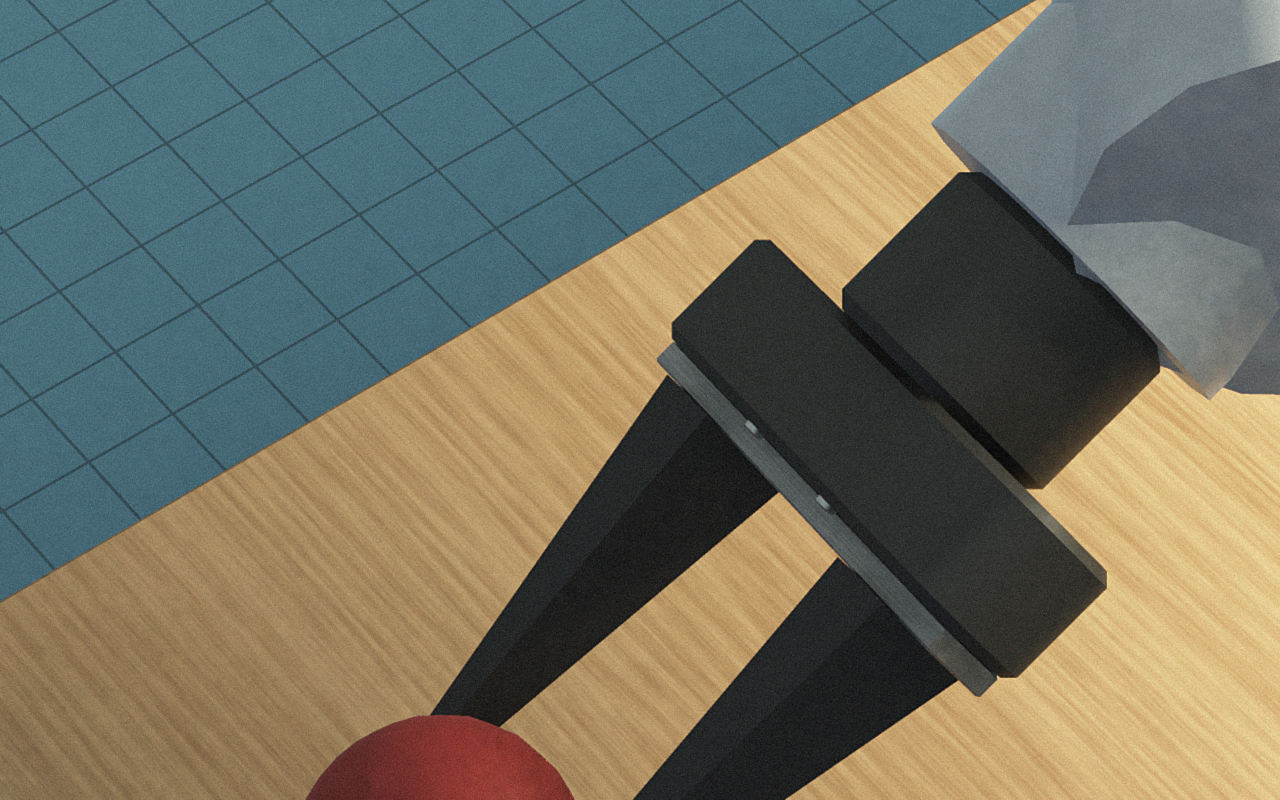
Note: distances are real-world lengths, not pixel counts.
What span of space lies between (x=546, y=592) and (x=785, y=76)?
1.132 m

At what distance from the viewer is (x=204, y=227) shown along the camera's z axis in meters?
2.096

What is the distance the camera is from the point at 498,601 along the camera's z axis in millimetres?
1214

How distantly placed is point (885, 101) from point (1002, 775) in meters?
0.223

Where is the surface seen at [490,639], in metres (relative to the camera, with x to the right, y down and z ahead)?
(-0.032, 0.052, 1.049)

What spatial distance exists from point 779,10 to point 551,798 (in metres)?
1.207

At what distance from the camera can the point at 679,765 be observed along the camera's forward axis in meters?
0.988

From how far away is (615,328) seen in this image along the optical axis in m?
1.271

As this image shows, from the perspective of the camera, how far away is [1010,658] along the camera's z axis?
96.9cm

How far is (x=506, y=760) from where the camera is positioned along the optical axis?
1005 millimetres

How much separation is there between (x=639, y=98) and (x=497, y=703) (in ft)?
3.668

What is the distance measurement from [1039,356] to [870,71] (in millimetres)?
1179

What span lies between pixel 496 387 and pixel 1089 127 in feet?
1.036

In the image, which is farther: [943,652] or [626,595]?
[626,595]

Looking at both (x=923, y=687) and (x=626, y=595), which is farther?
(x=626, y=595)

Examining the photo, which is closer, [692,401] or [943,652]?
[943,652]

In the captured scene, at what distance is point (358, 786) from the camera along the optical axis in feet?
3.293

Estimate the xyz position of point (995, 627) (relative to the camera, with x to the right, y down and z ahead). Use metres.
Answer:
(0.070, 0.045, 0.963)

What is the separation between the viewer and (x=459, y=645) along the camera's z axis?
120.5 cm

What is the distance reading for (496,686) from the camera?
104.6 centimetres

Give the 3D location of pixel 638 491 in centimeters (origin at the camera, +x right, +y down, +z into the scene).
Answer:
(0.0, 2.0, 103.9)
